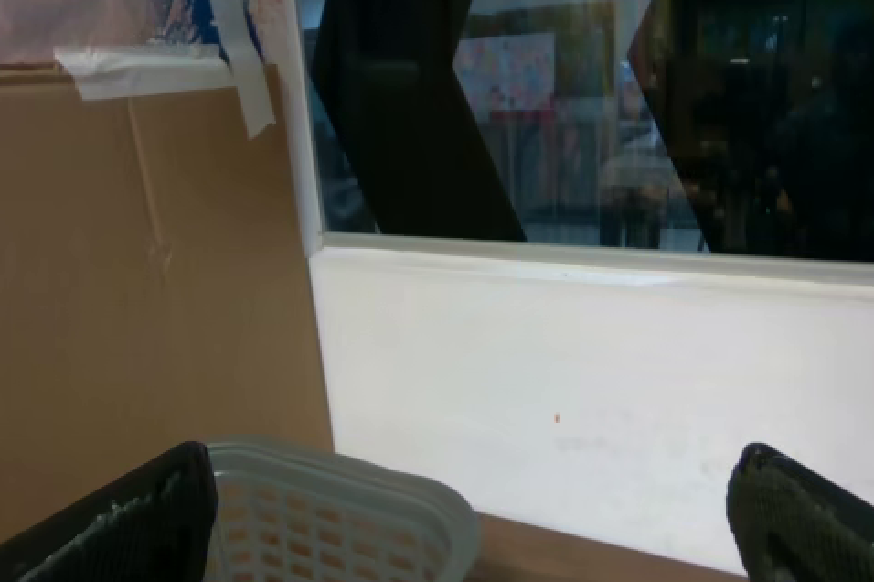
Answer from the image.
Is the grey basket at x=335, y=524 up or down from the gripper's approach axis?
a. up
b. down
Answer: b
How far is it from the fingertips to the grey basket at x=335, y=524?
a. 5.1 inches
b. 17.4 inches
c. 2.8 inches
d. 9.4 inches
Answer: b
